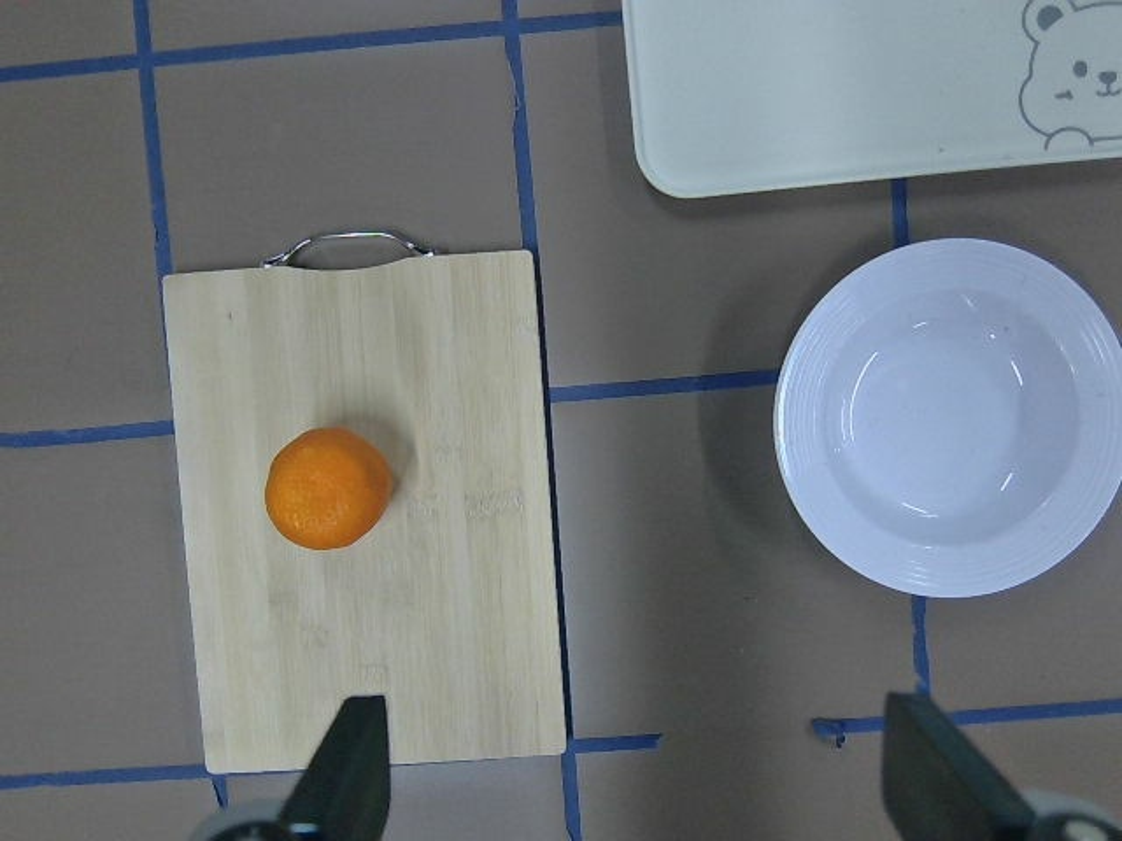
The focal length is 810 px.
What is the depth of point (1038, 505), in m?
0.518
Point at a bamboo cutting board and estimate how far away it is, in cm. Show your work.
Position in the image: (430, 614)
Endpoints: (184, 527), (548, 501)
Span in the image = sqrt((548 - 184)^2 + (527 - 501)^2) = 365 px
Real span: about 24.2 cm
Depth = focal length * real span / span in the image = 810 * 24.2 / 365 = 53.7 cm
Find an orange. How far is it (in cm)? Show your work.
Position in the image: (328, 486)
Endpoints: (281, 533), (370, 444)
Span in the image = sqrt((370 - 281)^2 + (533 - 444)^2) = 126 px
Real span: about 7.3 cm
Depth = focal length * real span / span in the image = 810 * 7.3 / 126 = 46.9 cm
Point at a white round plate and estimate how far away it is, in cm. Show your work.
Position in the image: (949, 398)
Endpoints: (948, 240), (948, 596)
Span in the image = 596 - 240 = 356 px
Real span: about 22.2 cm
Depth = focal length * real span / span in the image = 810 * 22.2 / 356 = 50.5 cm
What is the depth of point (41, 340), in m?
0.545
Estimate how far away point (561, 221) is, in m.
0.533
